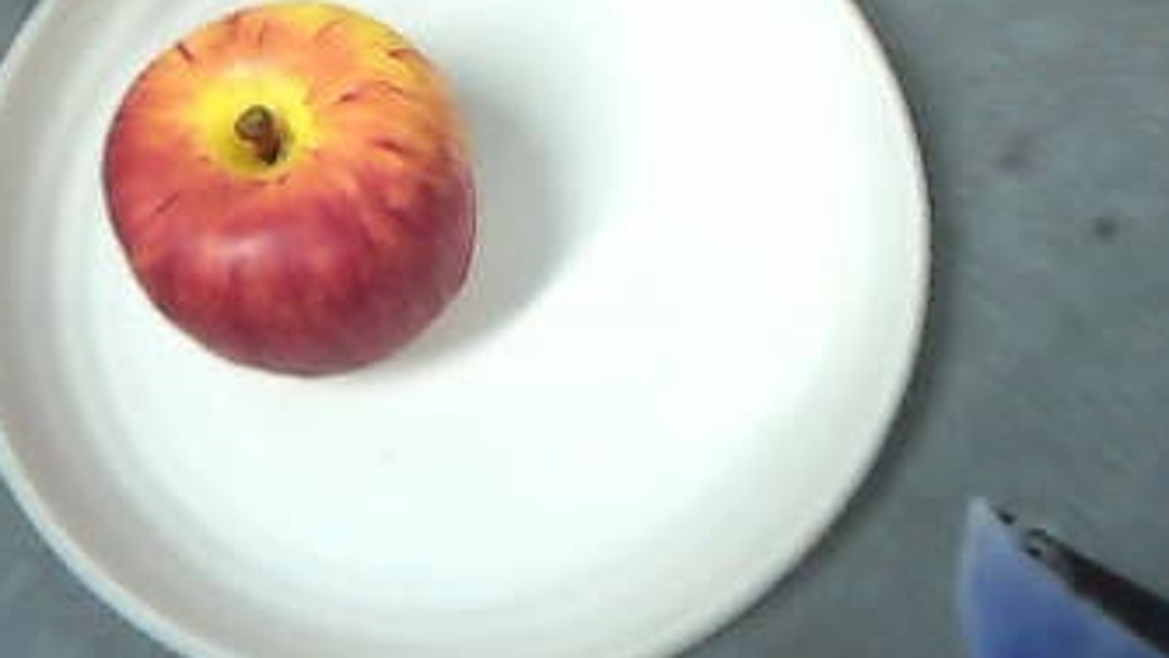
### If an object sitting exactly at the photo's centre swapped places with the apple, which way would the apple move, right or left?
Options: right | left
right

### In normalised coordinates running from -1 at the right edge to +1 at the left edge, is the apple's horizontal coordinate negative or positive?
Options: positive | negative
positive

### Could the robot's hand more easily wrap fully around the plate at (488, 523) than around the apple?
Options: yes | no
no

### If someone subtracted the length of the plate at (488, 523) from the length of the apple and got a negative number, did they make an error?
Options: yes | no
no

